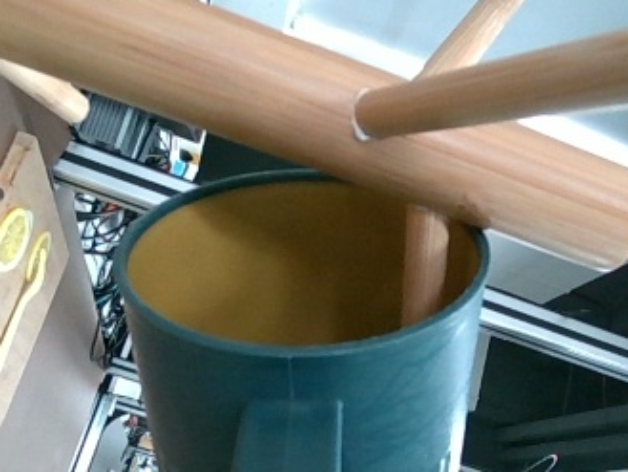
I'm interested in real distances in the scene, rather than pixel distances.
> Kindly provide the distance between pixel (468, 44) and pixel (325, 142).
around 5.9 centimeters
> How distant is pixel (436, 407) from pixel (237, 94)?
around 7.1 centimeters
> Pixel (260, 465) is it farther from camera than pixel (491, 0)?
no
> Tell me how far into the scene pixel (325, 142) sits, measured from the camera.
around 15.0 centimeters
